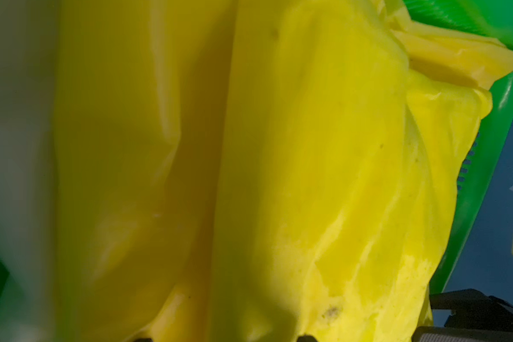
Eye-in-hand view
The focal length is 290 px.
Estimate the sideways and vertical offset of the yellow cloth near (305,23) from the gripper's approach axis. right by 1.9 cm, up by 8.5 cm
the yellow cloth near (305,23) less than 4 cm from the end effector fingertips no
